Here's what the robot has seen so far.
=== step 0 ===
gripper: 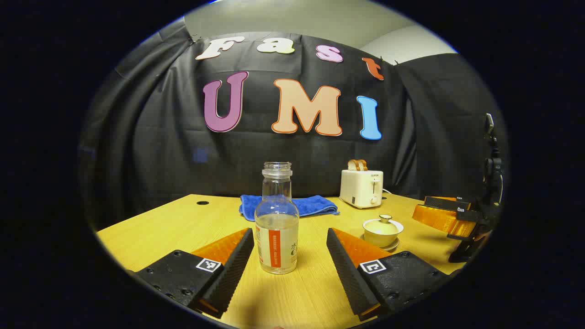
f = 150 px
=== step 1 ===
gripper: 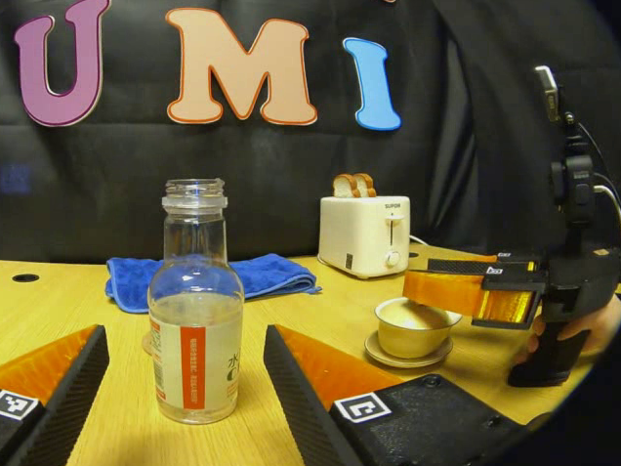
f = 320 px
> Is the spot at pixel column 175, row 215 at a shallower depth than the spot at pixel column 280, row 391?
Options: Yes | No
No
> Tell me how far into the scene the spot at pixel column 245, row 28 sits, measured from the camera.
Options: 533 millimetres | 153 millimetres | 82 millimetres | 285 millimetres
533 millimetres
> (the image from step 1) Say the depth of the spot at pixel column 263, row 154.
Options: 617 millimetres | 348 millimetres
617 millimetres
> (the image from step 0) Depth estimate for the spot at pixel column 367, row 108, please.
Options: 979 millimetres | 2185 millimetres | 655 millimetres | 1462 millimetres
655 millimetres
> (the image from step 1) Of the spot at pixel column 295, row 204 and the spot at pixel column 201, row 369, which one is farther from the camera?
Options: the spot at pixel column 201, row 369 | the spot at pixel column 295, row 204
the spot at pixel column 295, row 204
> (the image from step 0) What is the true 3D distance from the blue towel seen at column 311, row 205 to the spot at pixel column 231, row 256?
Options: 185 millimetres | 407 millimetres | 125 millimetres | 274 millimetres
407 millimetres
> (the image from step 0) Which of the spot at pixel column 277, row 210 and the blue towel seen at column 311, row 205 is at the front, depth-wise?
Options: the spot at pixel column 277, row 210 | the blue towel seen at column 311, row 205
the spot at pixel column 277, row 210
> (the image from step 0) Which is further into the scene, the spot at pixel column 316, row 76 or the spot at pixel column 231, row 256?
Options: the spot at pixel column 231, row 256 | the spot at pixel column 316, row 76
the spot at pixel column 316, row 76
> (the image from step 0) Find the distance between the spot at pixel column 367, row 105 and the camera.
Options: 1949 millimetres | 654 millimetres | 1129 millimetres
654 millimetres
